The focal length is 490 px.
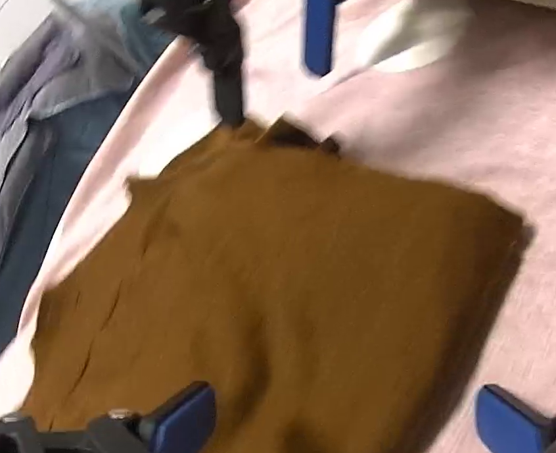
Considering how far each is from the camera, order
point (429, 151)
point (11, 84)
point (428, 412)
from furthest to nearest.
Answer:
1. point (11, 84)
2. point (429, 151)
3. point (428, 412)

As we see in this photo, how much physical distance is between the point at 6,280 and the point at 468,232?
31.60 inches

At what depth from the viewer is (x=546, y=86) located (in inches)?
7.38

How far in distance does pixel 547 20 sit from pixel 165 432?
0.240 m

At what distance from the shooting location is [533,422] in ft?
0.319

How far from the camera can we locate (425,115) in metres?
0.223

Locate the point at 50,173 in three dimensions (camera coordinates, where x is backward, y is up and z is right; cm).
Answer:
(-71.7, 8.9, -36.2)

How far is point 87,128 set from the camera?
73.6 centimetres

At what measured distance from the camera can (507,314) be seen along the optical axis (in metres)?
0.156

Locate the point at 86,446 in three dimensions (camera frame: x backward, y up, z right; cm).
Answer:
(-8.6, -4.2, -4.0)

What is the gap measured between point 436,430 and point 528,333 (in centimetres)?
4.7

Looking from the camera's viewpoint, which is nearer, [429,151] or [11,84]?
[429,151]

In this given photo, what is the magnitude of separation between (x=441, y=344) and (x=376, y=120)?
126 mm

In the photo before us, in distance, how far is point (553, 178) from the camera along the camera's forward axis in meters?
0.168

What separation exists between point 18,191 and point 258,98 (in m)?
0.553

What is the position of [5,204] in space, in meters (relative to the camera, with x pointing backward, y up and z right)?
(-0.694, 0.044, -0.435)

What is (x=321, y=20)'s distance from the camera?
20.0 cm

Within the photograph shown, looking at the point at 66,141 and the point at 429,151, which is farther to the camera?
the point at 66,141

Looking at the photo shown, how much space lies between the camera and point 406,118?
0.755 feet

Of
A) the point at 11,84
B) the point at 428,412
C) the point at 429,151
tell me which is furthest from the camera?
the point at 11,84

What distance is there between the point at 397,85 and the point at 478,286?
126mm

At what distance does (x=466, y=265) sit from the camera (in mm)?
165
